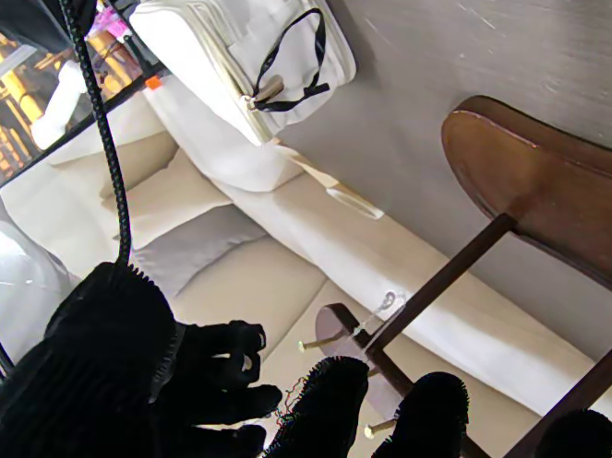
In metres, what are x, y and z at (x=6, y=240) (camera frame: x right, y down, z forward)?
(-0.129, 0.006, 0.230)

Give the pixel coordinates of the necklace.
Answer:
(383,307)

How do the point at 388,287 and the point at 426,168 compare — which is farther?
the point at 388,287

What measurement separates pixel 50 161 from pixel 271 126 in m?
0.493

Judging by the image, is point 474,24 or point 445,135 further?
point 445,135

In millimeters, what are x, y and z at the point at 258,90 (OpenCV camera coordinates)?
(-36, -107, 408)

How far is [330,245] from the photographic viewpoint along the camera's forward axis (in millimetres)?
664

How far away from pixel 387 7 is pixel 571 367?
36.9 cm

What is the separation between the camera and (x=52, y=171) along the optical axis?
0.781 meters

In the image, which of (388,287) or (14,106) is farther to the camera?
(14,106)

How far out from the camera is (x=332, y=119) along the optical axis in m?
0.638

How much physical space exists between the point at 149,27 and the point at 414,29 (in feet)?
0.800

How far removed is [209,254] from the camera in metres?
0.672

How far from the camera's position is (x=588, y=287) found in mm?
370

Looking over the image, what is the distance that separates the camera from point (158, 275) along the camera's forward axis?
663 mm

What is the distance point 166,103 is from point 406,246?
424 mm

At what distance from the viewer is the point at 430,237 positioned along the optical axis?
626mm

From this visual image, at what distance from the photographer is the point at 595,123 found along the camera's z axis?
9.81 inches
